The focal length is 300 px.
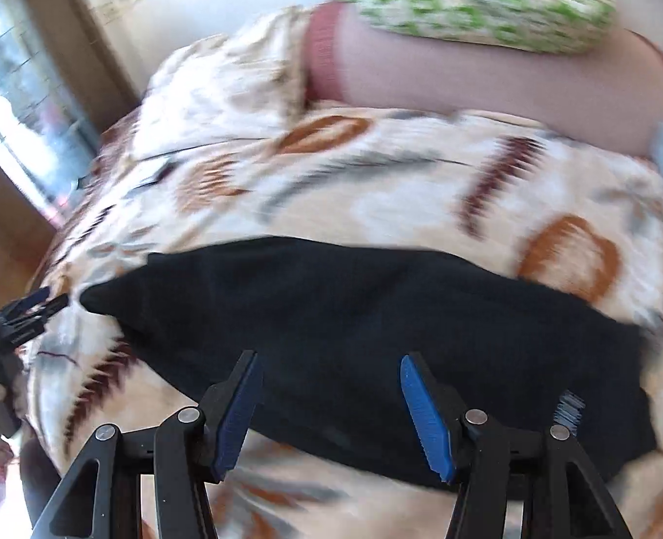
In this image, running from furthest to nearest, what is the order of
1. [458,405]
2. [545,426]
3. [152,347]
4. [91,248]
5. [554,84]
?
[91,248] > [554,84] > [152,347] > [545,426] > [458,405]

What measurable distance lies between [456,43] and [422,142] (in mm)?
184

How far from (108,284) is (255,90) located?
1.229ft

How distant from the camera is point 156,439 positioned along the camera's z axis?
5.4 centimetres

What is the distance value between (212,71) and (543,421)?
2.126 ft

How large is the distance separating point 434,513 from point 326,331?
0.489 ft

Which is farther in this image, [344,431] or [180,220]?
[180,220]

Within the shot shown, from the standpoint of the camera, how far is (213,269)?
9.91 inches

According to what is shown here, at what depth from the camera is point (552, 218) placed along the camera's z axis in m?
0.249

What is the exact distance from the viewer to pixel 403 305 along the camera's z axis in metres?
0.205

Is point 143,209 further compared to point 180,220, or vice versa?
point 143,209

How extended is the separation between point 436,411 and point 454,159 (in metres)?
0.336

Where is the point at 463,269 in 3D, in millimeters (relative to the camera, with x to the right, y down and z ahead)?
(98, 0, 208)

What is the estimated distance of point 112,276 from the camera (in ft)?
1.150

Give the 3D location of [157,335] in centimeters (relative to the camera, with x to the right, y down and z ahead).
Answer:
(-16.3, 6.1, 24.2)

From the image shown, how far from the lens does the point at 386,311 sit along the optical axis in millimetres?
206

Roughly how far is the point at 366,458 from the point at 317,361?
0.073 m

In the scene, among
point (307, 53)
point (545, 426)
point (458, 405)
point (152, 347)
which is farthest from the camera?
point (307, 53)

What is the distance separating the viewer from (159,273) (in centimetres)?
26.6

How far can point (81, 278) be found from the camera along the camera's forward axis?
0.367 metres

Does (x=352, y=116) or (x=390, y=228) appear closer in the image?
(x=390, y=228)

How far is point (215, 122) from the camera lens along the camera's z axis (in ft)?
1.511

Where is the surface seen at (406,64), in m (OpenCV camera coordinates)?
(0.119, -0.326, 0.387)
